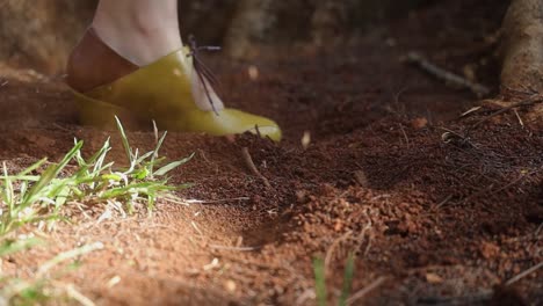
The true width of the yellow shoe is 9 cm.
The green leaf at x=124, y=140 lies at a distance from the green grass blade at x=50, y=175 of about 9 cm.
